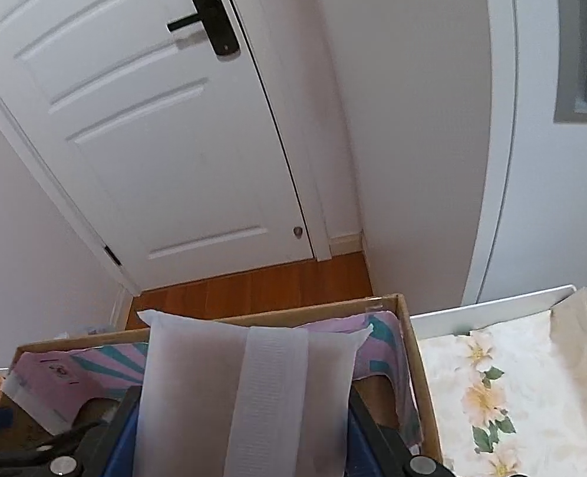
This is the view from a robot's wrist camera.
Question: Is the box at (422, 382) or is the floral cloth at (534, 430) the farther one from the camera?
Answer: the floral cloth

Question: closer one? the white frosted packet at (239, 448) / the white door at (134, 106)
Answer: the white frosted packet

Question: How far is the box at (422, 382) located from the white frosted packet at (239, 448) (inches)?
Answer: about 4.5 in

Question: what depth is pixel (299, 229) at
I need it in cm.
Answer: about 130.0 cm

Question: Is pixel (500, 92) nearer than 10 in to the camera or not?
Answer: yes

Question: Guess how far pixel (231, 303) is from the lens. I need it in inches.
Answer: about 52.5 in

